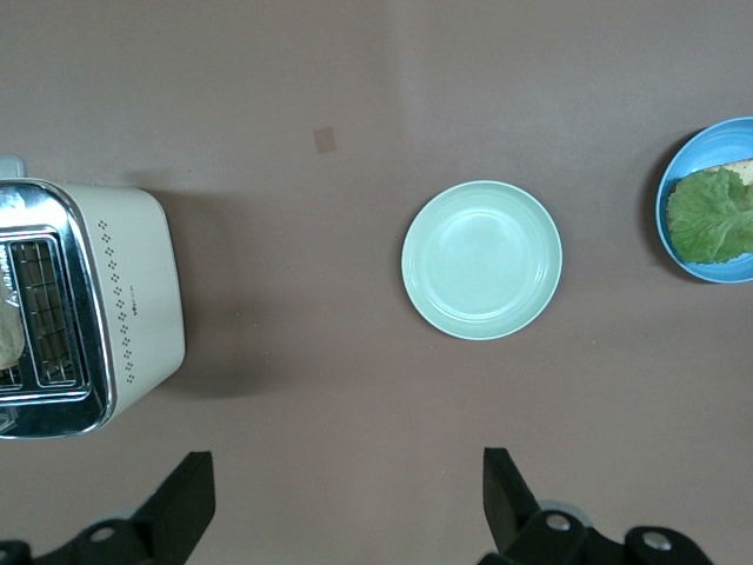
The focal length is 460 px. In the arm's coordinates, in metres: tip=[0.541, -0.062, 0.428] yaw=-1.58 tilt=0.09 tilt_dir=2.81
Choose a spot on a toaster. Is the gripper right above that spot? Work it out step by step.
Toaster: pixel (92, 314)
Where the gripper would land: (382, 276)
Error right in the image ≈ -0.266 m
Error up in the image ≈ -0.003 m
Image right, in the arm's axes = (cos(yaw), sin(yaw)) = (cos(-1.58), sin(-1.58)) = (-0.009, -1.000)
Image up, in the arm's axes = (-sin(yaw), cos(yaw)) = (1.000, -0.009)
Move = error right · image right + error up · image up = -0.266 · (-0.009, -1.000) + (-0.003) · (1.000, -0.009) = (-0.001, 0.266) m
Goal = tip + move = (0.541, -0.062) + (-0.001, 0.266) = (0.540, 0.204) m
Length of the move = √((-0.001)² + 0.266²) = 0.266 m
Lined up (within 0.02 m)? 0.266 ≥ 0.02, so no
